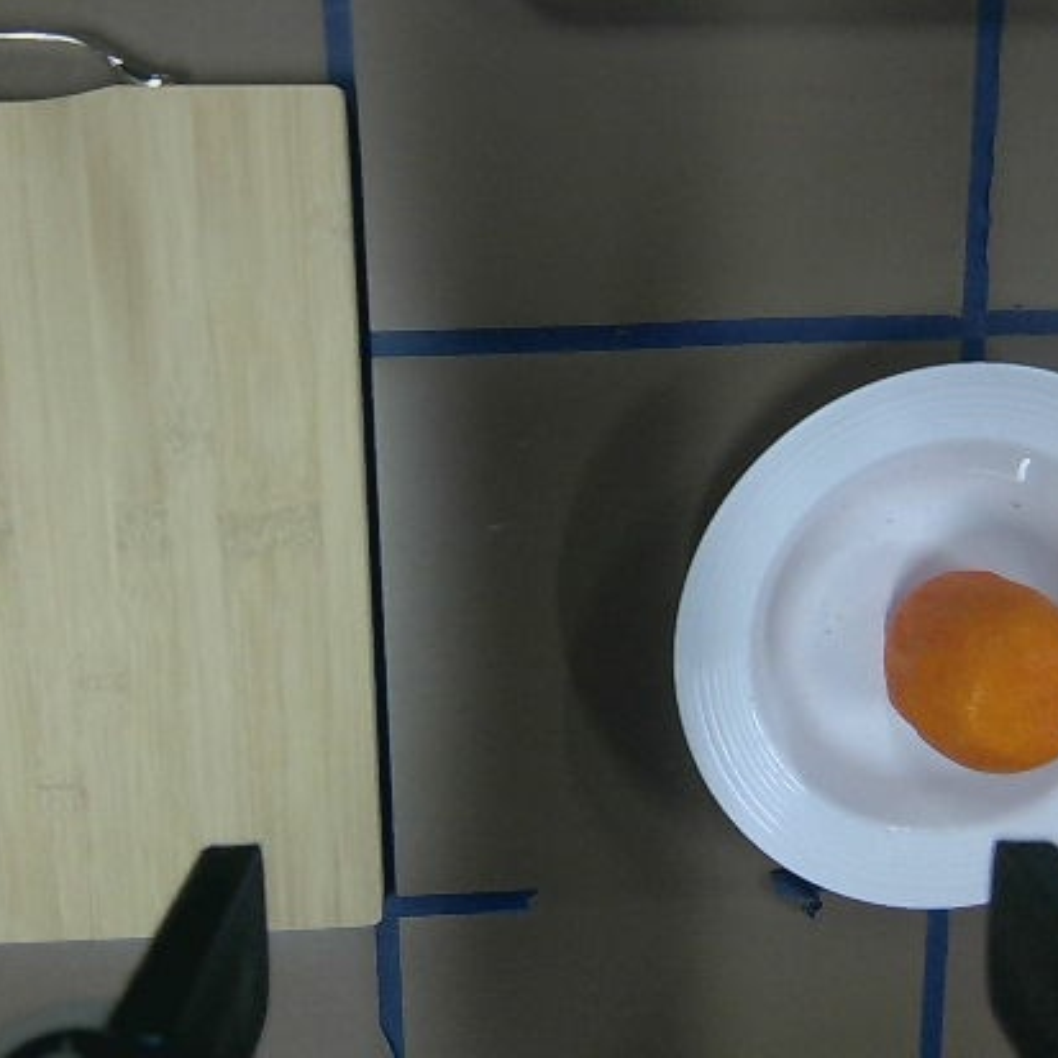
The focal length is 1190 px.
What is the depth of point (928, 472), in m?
0.463
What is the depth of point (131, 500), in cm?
44.6
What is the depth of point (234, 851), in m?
0.146
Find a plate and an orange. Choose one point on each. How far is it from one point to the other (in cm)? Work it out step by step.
Plate: at (987, 467), depth ≈ 46.3 cm
Orange: at (992, 672), depth ≈ 42.4 cm
Difference in the image plane ≈ 7.4 cm
Depth difference = 46.3 − 42.4 = 3.9 cm
Total distance = √(difference in the image plane² + depth difference²) = √(7.4² + 3.9²) = 8.4 cm
